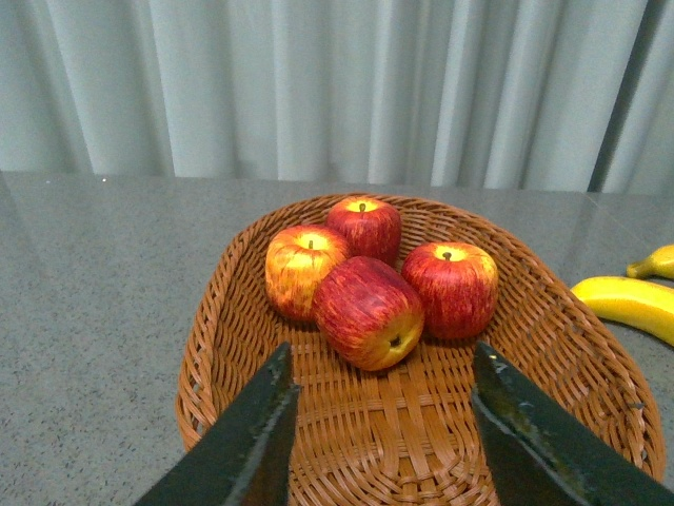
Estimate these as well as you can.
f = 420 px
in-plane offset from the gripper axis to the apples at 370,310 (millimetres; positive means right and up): 11, -85
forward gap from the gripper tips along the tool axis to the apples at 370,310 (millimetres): 128
